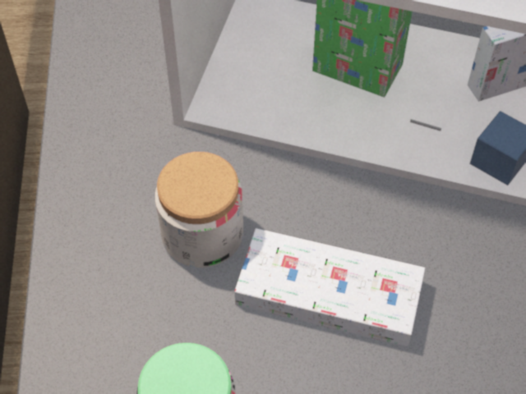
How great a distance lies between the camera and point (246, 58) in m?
1.14

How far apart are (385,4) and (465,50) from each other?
31.8 centimetres

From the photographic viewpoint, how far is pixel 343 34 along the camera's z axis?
1055 millimetres

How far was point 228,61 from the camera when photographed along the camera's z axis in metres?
1.14

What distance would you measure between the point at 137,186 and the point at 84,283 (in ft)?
0.43

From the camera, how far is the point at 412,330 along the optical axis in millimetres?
923

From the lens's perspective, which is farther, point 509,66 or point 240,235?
point 509,66

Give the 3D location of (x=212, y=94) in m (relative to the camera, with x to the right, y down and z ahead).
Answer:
(-0.059, -0.119, 1.109)

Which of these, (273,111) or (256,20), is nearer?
(273,111)

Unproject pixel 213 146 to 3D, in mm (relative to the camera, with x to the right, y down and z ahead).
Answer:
(-56, -57, 1083)

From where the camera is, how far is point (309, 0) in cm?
121.3

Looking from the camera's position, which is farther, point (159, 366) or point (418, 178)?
point (418, 178)

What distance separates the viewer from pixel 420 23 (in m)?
1.19

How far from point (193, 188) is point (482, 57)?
0.37 metres

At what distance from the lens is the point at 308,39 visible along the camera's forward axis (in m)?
1.16

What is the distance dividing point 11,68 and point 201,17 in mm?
970

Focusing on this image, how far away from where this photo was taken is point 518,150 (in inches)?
39.48
